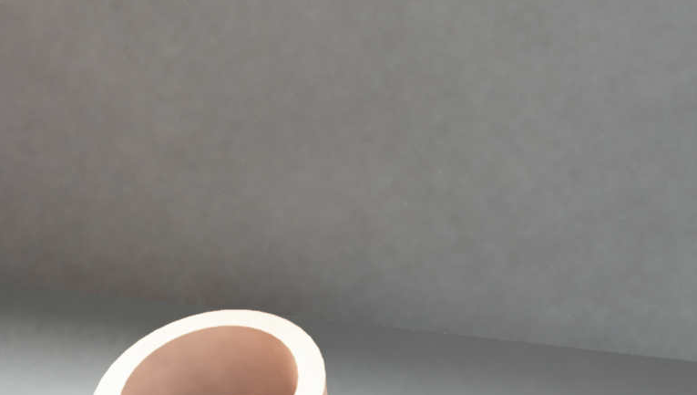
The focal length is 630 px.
**Of the two, the point at (527, 194) and the point at (103, 291), which is closest to the camera?
(A) the point at (527, 194)
(B) the point at (103, 291)**
(A) the point at (527, 194)

**depth of the point at (620, 317)
(A) 29.0 in
(B) 19.3 in
(C) 12.8 in**
(C) 12.8 in

**The point at (179, 167) is how far from the camera?
(A) 6.6 in
(B) 13.6 in
(C) 19.5 in
(D) 9.5 in**
(B) 13.6 in

**How far off is the point at (620, 317) from the point at (103, 291)?
(A) 6.6 in
(B) 12.2 in**
(B) 12.2 in

**What depth does the camera see the point at (201, 233) at?
(A) 14.4 in
(B) 29.3 in
(C) 122.3 in
(D) 59.9 in**
(A) 14.4 in

**How far apart, point to point, are the point at (179, 167) and the point at (394, 29)?
(A) 10.1 in
(B) 18.3 in
(C) 5.6 in**
(C) 5.6 in

